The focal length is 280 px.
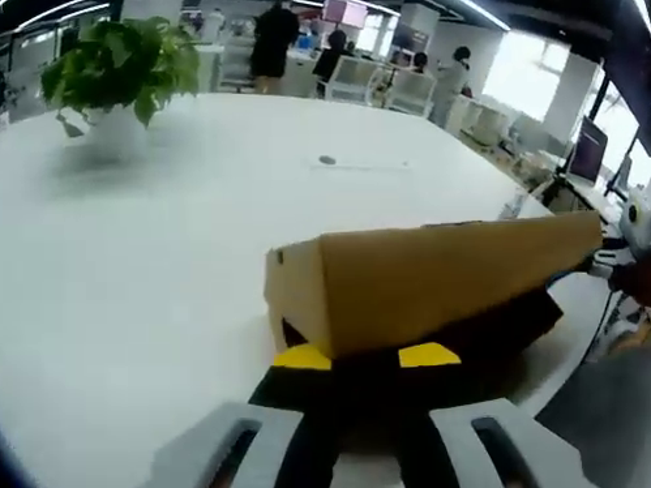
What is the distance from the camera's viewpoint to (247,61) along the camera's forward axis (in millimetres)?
2513

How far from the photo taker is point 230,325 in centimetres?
26.7

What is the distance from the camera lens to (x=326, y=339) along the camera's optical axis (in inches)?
3.32

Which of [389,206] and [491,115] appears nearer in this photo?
[389,206]

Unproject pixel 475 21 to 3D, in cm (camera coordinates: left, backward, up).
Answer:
(-307.2, -380.9, 480.4)

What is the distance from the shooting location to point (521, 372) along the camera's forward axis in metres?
0.256

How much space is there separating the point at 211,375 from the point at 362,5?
3823 mm

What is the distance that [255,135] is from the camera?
2.080ft

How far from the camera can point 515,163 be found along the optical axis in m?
2.215

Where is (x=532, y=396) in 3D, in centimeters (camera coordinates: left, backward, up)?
(-24.2, -22.8, -20.0)

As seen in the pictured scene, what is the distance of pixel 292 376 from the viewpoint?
0.271ft

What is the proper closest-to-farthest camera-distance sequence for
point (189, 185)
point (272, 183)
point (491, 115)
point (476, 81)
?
point (189, 185)
point (272, 183)
point (491, 115)
point (476, 81)

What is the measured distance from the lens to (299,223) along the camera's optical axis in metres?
0.413

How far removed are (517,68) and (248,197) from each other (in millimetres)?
5570

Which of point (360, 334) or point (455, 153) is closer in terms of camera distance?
point (360, 334)

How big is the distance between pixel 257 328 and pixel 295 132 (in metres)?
0.568

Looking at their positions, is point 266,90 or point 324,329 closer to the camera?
point 324,329

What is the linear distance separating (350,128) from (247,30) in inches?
188.74

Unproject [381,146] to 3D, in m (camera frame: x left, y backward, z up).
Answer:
(-0.156, -0.736, 0.276)

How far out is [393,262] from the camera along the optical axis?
3.41 inches

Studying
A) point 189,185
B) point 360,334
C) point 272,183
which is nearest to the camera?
point 360,334

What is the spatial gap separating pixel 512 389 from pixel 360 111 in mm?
1044

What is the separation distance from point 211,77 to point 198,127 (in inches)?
99.04
